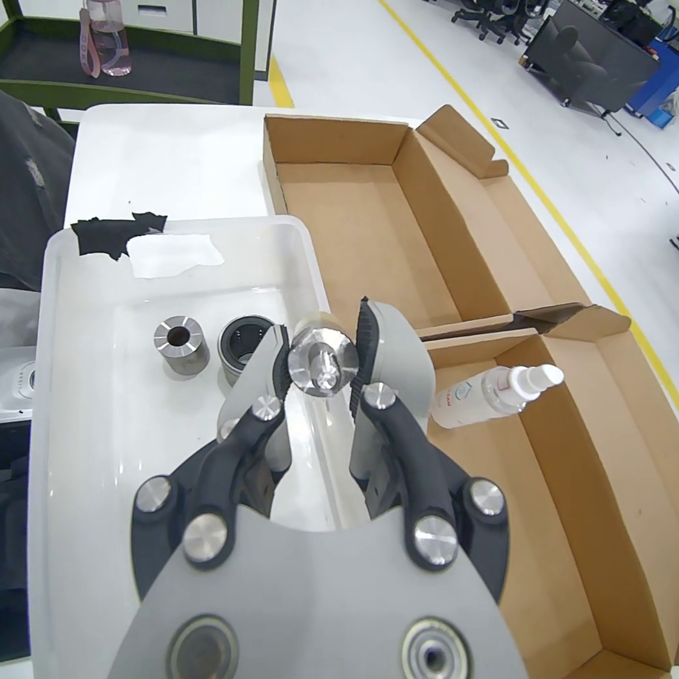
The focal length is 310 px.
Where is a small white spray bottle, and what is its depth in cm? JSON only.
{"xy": [492, 391], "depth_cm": 24.1}
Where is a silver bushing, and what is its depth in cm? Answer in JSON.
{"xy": [180, 343], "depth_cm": 27.0}
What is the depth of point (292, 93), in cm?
161.2
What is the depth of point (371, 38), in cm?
219.7
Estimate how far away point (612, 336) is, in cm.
43.2
